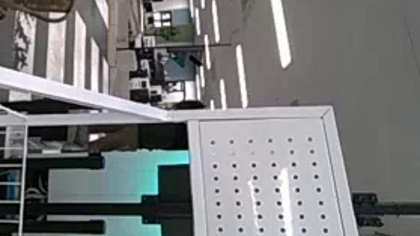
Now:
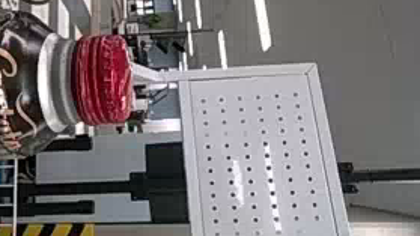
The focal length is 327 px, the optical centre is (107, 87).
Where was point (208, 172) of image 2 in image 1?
[217, 217]
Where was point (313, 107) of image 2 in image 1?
[329, 154]
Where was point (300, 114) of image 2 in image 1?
[314, 161]
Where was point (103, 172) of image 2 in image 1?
[115, 190]
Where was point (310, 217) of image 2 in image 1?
out of view
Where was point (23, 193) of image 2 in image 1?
[35, 210]
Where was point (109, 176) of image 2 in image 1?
[120, 197]
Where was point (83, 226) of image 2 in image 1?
out of view
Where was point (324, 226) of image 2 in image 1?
out of view
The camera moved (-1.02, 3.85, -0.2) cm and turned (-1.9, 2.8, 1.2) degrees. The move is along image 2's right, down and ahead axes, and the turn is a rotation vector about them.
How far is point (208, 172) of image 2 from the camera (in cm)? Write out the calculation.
In image 1: (217, 217)
Lens distortion: small
Without the rotation = (217, 217) rotated by (1.9, -2.8, -1.2) degrees = (201, 201)
Disparity in y = 201 - 172 = 29 px
Pixels from centre = 201 - 87 = 114 px
Depth = (focal length * move down - pixels from centre * move ahead) / disparity = (327 * 3.85 - 114 * (-0.2)) / 29 = (1258.95 - (-22.8)) / 29 = 1281.75 / 29 = 44.2 cm
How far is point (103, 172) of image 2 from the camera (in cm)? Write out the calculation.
In image 1: (115, 190)
Lens distortion: small
Without the rotation = (115, 190) rotated by (1.9, -2.8, -1.2) degrees = (101, 178)
Disparity in y = 178 - 172 = 6 px, too small to triangulate
Estimated depth ≈ 205.4 cm
